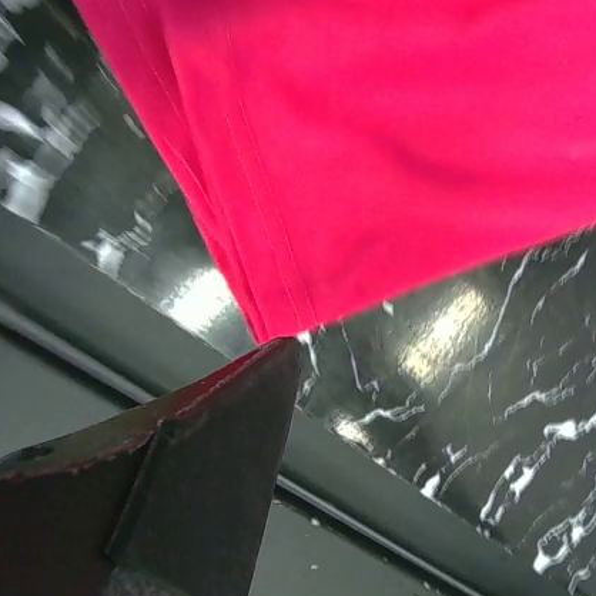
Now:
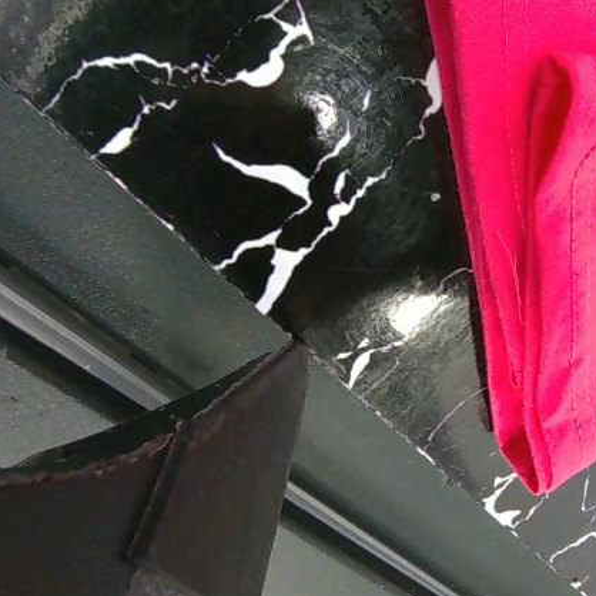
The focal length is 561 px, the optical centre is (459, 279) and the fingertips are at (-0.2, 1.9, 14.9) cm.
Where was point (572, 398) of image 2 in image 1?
[277, 268]
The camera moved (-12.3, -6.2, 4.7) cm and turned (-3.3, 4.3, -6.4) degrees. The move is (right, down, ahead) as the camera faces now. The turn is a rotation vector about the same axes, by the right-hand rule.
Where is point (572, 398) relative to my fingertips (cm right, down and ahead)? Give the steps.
Same point in image 1: (277, 268)
Lens distortion: small
With the camera's turn undone = (277, 268) rotated by (3.3, -4.3, 6.4) degrees = (233, 212)
Disparity in x = 233 - 572 = -339 px
Pixels from centre = 233 - 459 = -226 px
Depth = (focal length * move right - pixels from centre * move ahead) / disparity = (561 * (-12.3) - (-226) * 4.7) / (-339) = (-6900.3 - (-1062.2)) / (-339) = -5838.1 / (-339) = 17.2 cm
Right of the camera = (x - centre x) * depth / focal length = (572 - 459) * 17.2 / 561 = 3.5 cm
Down from the camera = (y - centre y) * depth / focal length = (398 - 279) * 17.2 / 561 = 3.6 cm
From the fingertips = (right, down, depth) - fingertips = (3.5, 3.6, 17.2) - (-0.2, 1.9, 14.9) = (3.7, 1.7, 2.3) cm
Between the fingers? no
